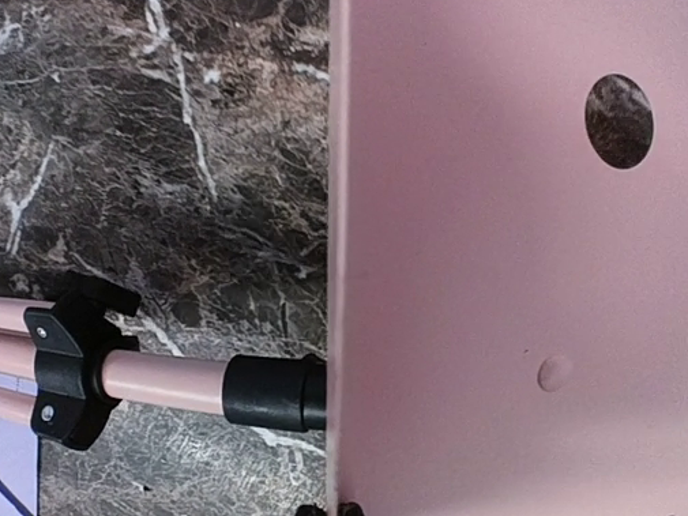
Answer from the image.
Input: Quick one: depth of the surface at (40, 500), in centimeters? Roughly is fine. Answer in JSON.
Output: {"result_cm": 23}
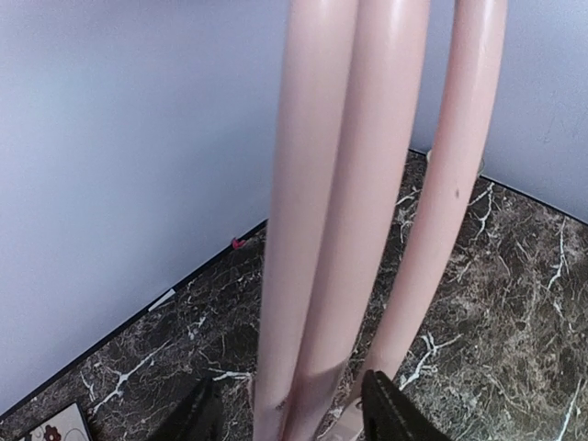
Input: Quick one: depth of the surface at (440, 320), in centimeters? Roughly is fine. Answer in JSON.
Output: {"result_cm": 38}
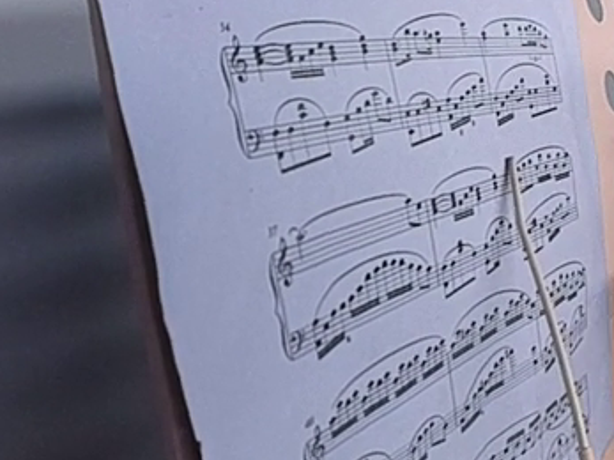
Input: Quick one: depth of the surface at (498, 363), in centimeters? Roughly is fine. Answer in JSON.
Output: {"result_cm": 19}
